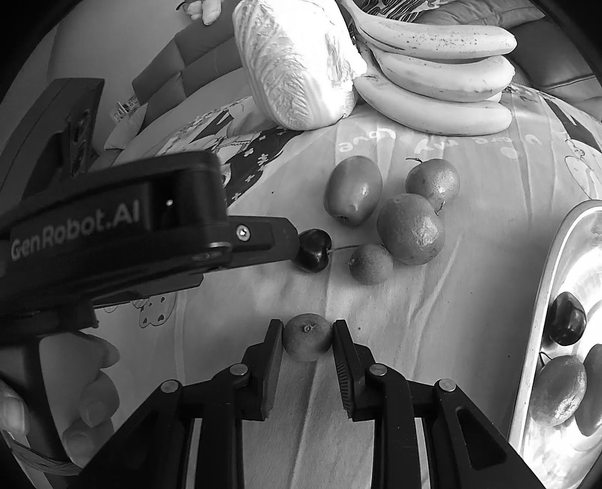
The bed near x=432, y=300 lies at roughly 0.111 m from the camera.
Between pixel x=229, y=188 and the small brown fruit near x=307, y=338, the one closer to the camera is the small brown fruit near x=307, y=338.
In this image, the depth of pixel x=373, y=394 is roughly 0.069 m.
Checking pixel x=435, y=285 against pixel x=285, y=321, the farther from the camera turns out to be pixel x=285, y=321.
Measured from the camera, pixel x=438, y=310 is 0.107 m away.
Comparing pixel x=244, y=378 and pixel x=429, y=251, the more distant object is pixel x=429, y=251.
